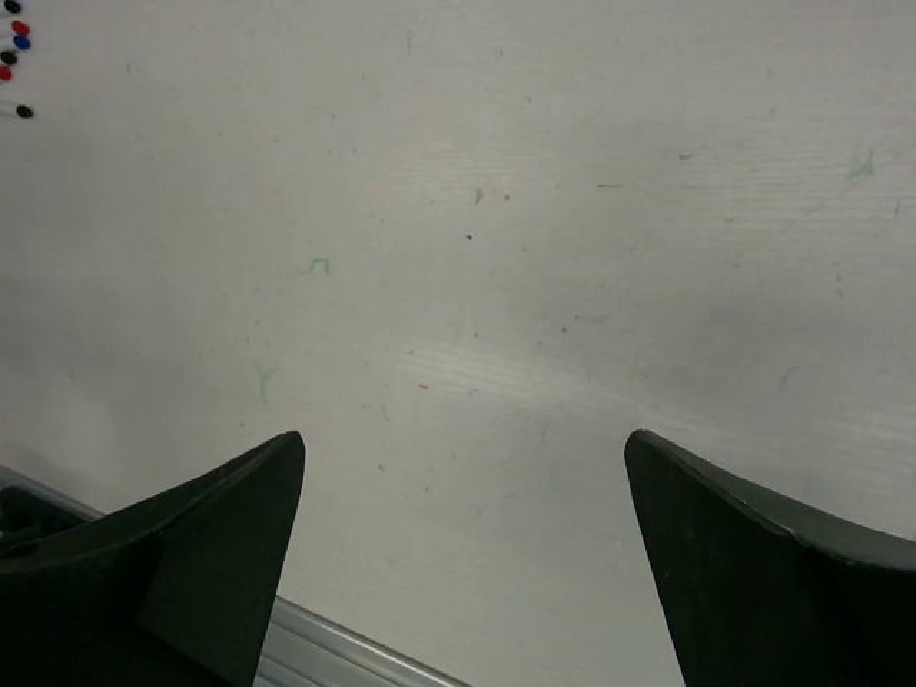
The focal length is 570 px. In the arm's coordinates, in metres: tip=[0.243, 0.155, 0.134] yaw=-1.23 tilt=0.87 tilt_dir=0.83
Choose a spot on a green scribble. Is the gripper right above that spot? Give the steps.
Green scribble: pixel (863, 171)
Spot straight below the gripper: (596, 359)
Offset right in the image ≈ 0.095 m
Offset up in the image ≈ 0.074 m
Image right, in the arm's axes = (cos(yaw), sin(yaw)) = (cos(-1.23), sin(-1.23)) = (0.334, -0.942)
Image up, in the arm's axes = (-sin(yaw), cos(yaw)) = (0.942, 0.334)
Move = offset right × image right + offset up × image up = 0.095 × (0.334, -0.942) + 0.074 × (0.942, 0.334) = (0.101, -0.065) m
Target = tip + move = (0.243, 0.155) + (0.101, -0.065) = (0.344, 0.090) m
Length of the move = √(0.101² + (-0.065)²) = 0.120 m
Lined up (within 0.02 m)? 0.120 ≥ 0.02, so no
